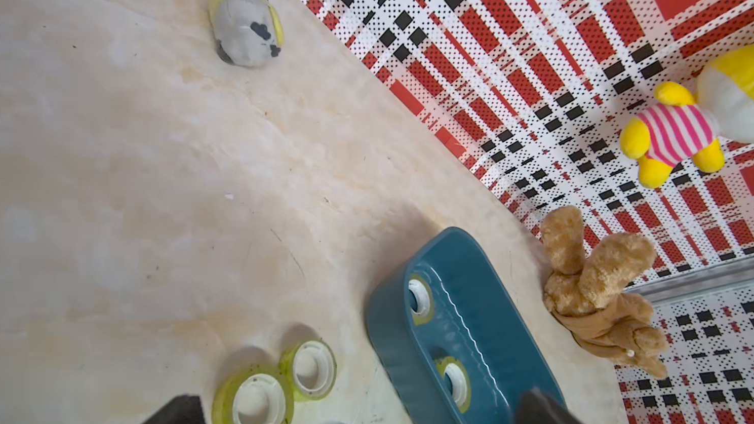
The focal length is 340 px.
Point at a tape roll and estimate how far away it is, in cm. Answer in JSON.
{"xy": [253, 398], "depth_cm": 23.0}
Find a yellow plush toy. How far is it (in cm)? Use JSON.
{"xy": [743, 75], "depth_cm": 38.2}
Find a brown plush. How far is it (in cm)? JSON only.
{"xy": [604, 316], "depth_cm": 53.9}
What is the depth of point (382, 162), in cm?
43.9
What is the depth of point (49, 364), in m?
0.17
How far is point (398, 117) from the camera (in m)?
0.52
